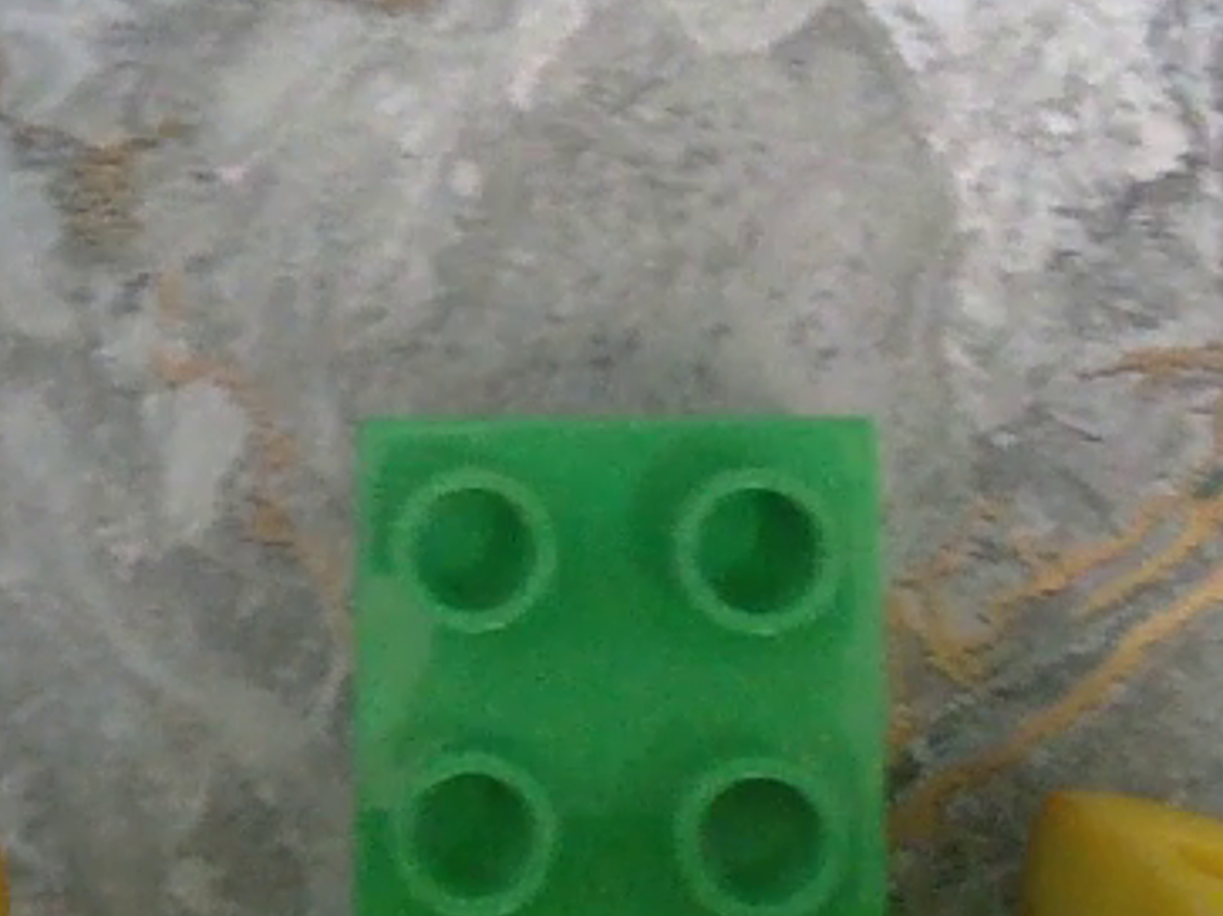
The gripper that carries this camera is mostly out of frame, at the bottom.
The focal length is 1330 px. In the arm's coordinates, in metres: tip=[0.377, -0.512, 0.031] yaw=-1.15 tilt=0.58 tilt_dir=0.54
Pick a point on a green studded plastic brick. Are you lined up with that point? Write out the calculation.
Green studded plastic brick: pixel (621, 692)
Going straight down, the gripper lands at: (503, 880)
Offset right in the image ≈ 0.009 m
Offset up in the image ≈ 0.015 m
Image right, in the arm's axes = (cos(yaw), sin(yaw)) = (cos(-1.15), sin(-1.15)) = (0.408, -0.913)
Image up, in the arm's axes = (-sin(yaw), cos(yaw)) = (0.913, 0.408)
Move = offset right · image right + offset up · image up = 0.009 · (0.408, -0.913) + 0.015 · (0.913, 0.408) = (0.017, -0.002) m
Target = tip + move = (0.377, -0.512) + (0.017, -0.002) = (0.394, -0.514) m
Distance to move = √(0.017² + (-0.002)²) = 0.017 m
Lined up (within 0.02 m)? 0.017 < 0.02, so yes
